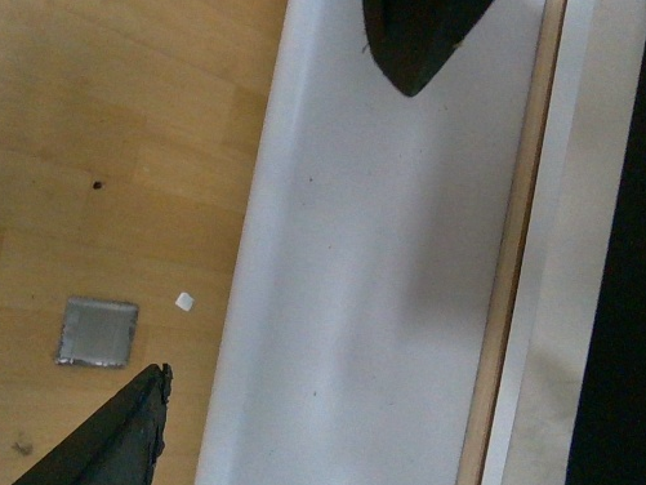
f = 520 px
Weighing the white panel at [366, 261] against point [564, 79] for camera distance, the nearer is the white panel at [366, 261].
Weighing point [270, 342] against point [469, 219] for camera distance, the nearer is point [270, 342].
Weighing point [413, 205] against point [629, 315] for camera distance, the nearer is point [629, 315].
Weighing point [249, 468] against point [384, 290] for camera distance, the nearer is point [249, 468].
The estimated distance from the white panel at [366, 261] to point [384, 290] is 2.0 centimeters.
